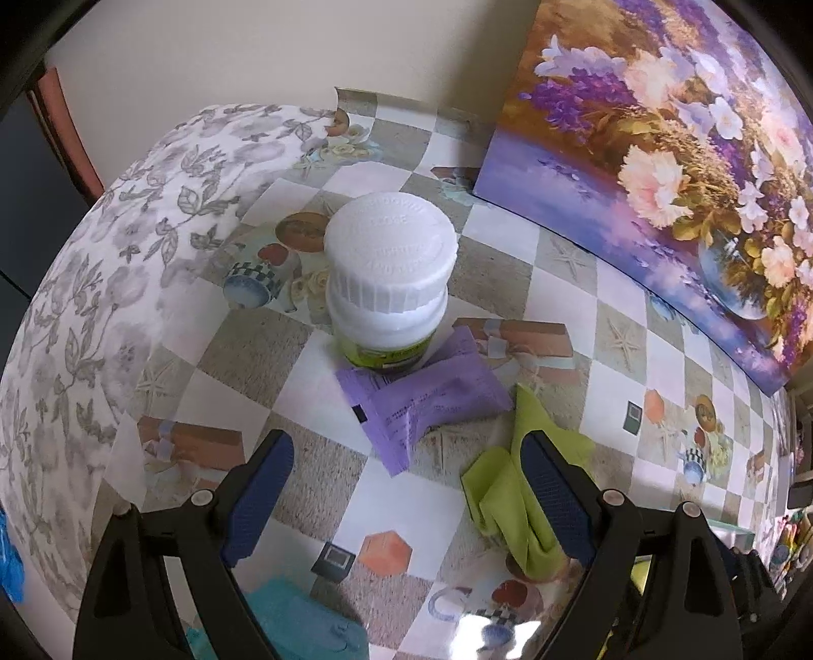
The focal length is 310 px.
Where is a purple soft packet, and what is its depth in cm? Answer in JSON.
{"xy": [427, 400], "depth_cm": 15.5}
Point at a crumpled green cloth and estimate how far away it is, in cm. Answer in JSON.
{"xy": [518, 487], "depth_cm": 15.7}
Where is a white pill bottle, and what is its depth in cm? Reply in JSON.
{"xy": [388, 276], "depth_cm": 10.4}
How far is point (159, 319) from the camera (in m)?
0.192
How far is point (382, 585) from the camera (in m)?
0.148
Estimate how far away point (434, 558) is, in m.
0.157
